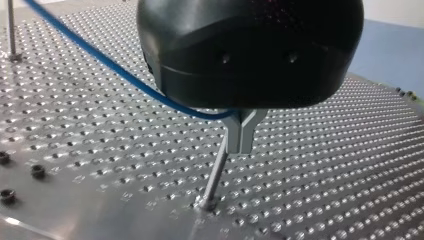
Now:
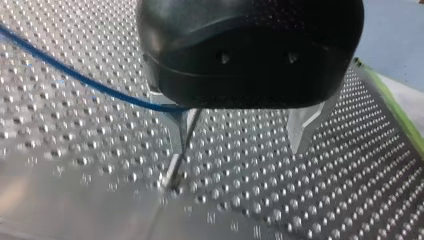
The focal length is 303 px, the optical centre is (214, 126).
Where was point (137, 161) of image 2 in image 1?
[176, 182]
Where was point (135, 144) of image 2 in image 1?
[175, 167]
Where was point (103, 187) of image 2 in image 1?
[141, 205]
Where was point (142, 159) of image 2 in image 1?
[181, 181]
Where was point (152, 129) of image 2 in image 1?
[192, 154]
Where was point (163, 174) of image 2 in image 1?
[200, 195]
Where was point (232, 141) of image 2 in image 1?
[272, 169]
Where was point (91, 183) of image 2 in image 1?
[130, 200]
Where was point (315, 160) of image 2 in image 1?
[365, 190]
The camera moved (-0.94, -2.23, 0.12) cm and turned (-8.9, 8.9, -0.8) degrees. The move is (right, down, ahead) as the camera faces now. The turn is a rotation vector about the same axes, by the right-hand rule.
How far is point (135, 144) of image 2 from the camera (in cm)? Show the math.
Match in image 1: (175, 167)
Lens distortion: small
Without the rotation = (175, 167) rotated by (8.9, -8.9, 0.8) degrees = (126, 119)
Shift in y = 119 - 144 = -25 px
Pixels from centre = 119 - 126 = -7 px
Depth = (focal length × move down - pixels from centre × move ahead) / shift = (303 × (-2.23) - (-7) × 0.12) / (-25) = (-675.69 - (-0.84)) / (-25) = -674.85 / (-25) = 27.0 cm
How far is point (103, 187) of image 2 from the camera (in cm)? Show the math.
Match in image 1: (141, 205)
Lens distortion: small
Without the rotation = (141, 205) rotated by (8.9, -8.9, 0.8) degrees = (91, 158)
Shift in y = 158 - 187 = -29 px
Pixels from centre = 158 - 126 = 32 px
Depth = (focal length × move down - pixels from centre × move ahead) / shift = (303 × (-2.23) - 32 × 0.12) / (-29) = (-675.69 - 3.84) / (-29) = -679.53 / (-29) = 23.4 cm
